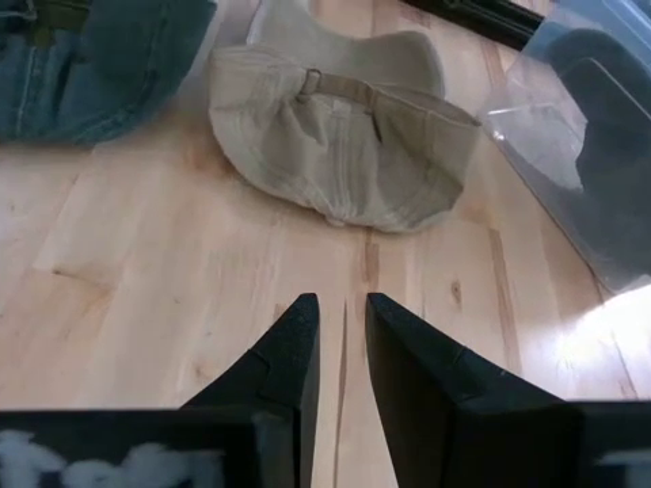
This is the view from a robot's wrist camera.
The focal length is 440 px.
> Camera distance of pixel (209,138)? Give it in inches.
About 12.1 in.
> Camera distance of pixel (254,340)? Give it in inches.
About 9.7 in.
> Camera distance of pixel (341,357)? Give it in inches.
About 10.2 in.
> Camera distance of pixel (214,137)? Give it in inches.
About 12.2 in.
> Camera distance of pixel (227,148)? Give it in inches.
About 11.2 in.
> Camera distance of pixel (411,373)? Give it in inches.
About 3.0 in.
